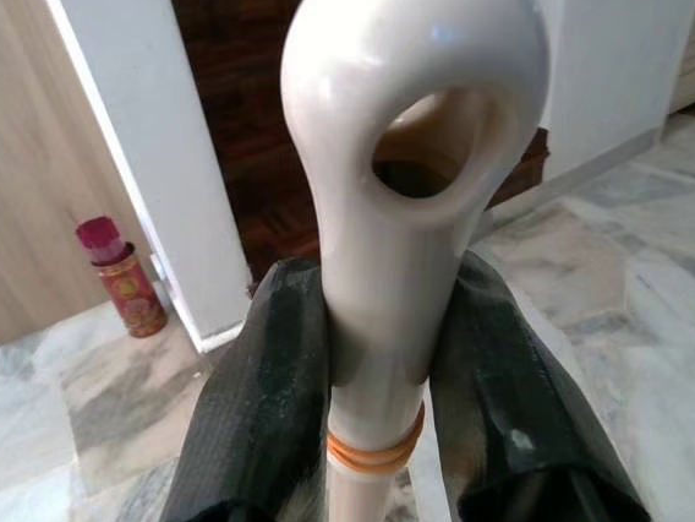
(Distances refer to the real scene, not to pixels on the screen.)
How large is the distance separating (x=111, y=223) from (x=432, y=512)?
879 millimetres

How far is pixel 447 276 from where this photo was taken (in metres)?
0.073

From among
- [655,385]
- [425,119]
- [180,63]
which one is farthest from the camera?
[655,385]

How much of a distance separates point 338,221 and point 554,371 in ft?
0.117

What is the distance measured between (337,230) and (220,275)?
3.165ft

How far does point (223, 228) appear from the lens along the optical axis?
946mm

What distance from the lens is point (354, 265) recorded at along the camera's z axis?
0.070m

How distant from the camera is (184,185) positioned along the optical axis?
0.871 m

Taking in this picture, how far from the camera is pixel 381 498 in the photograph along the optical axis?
133 mm

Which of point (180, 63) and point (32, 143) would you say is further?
point (32, 143)

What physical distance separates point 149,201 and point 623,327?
0.987 m

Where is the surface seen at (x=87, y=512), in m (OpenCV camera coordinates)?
(-0.467, 0.452, 0.900)

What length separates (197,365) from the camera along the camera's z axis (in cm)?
114.5

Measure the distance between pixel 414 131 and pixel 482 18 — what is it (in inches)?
0.60

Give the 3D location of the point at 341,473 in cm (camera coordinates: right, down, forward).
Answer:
(-0.1, 4.8, 11.4)

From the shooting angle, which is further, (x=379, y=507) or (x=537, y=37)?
(x=379, y=507)

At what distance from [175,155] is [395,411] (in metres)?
0.831

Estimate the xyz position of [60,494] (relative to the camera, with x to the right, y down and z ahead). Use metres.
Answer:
(-0.536, 0.435, 0.934)

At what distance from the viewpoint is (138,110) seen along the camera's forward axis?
79.2 centimetres

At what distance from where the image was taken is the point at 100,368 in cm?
117.8

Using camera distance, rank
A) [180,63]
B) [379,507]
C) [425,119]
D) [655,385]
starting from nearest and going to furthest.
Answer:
1. [425,119]
2. [379,507]
3. [180,63]
4. [655,385]

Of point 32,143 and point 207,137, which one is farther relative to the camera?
point 32,143

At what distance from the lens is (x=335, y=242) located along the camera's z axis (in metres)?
0.071
